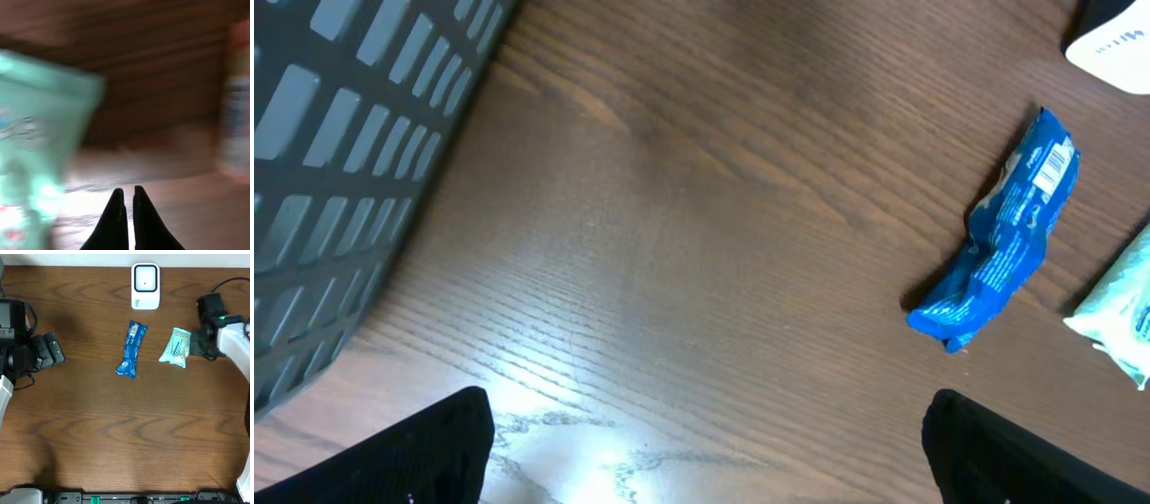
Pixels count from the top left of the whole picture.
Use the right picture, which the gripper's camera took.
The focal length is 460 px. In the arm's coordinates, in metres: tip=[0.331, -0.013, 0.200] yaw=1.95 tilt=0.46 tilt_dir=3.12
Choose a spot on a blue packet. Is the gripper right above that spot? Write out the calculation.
Blue packet: at (1005, 230)
Going straight down, the gripper lands at: (641, 294)
Error right in the image ≈ 0.234 m
Error up in the image ≈ 0.045 m
Image right, in the arm's axes = (cos(yaw), sin(yaw)) = (cos(1.95), sin(1.95)) = (-0.370, 0.929)
Image up, in the arm's axes = (-sin(yaw), cos(yaw)) = (-0.929, -0.370)
Move = error right × image right + error up × image up = 0.234 × (-0.370, 0.929) + 0.045 × (-0.929, -0.370) = (-0.128, 0.201) m
Goal = tip + move = (0.331, -0.013) + (-0.128, 0.201) = (0.203, 0.188) m
Length of the move = √((-0.128)² + 0.201²) = 0.238 m
Lined up (within 0.02 m)? 0.238 ≥ 0.02, so no
